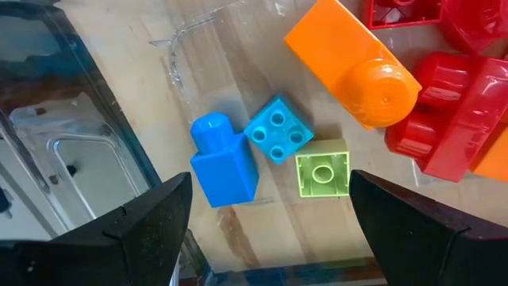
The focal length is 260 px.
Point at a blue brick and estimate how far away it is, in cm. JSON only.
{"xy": [222, 162], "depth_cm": 16.5}
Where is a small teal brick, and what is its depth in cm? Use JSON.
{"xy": [277, 130], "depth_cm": 16.0}
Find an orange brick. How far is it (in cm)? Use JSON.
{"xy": [354, 64], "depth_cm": 11.8}
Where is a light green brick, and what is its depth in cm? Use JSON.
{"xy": [323, 172], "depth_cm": 16.8}
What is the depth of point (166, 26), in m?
0.169
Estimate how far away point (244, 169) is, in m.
0.169
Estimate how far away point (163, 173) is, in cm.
22.1
